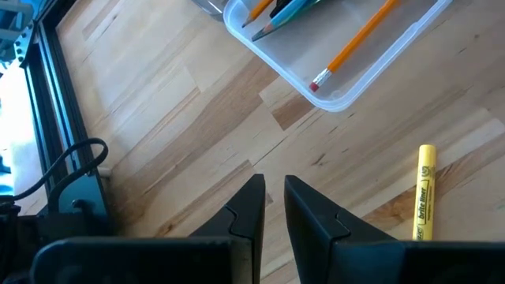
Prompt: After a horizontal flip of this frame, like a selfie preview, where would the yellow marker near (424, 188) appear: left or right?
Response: Left.

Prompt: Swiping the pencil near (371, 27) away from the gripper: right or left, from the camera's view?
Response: Right.

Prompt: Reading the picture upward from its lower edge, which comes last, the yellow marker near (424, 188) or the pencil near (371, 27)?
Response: The pencil.

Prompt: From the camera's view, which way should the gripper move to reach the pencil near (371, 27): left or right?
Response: Right.

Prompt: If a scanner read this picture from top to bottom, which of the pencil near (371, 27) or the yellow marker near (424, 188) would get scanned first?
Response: The pencil.

